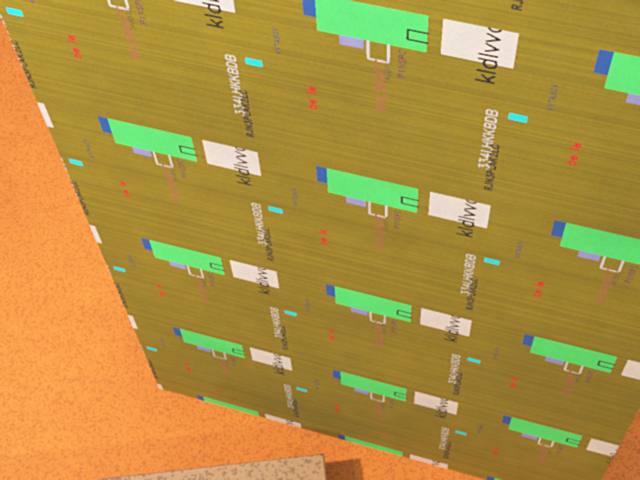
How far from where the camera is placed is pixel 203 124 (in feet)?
0.990

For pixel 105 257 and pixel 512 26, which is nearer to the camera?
pixel 512 26

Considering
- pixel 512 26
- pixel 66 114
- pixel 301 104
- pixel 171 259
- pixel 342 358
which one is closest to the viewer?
pixel 512 26

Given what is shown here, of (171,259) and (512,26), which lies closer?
(512,26)

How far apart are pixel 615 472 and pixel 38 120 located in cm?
35.5

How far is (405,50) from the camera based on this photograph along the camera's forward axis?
9.84 inches

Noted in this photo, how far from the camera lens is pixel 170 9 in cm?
26.4

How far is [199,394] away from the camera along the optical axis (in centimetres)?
48.8

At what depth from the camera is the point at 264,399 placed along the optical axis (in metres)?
0.468

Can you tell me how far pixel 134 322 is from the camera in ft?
1.442

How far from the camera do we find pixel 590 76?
23.8 centimetres

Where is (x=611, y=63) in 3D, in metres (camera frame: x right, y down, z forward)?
(0.064, -0.039, 0.233)

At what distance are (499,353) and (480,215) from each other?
82 mm

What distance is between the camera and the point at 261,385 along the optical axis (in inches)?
17.91

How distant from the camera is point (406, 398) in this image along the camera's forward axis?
419 millimetres

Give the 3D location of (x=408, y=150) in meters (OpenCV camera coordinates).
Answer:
(0.024, -0.024, 0.282)

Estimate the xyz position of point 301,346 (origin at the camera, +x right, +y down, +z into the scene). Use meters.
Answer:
(-0.007, 0.041, 0.409)

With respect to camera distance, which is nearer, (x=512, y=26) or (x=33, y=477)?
(x=512, y=26)

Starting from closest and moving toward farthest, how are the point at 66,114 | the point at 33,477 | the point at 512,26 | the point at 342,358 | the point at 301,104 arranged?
the point at 512,26 < the point at 301,104 < the point at 66,114 < the point at 342,358 < the point at 33,477

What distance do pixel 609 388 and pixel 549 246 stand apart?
3.33 inches

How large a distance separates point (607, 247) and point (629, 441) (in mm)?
211

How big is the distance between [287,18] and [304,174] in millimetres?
64

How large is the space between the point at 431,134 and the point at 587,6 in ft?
0.206
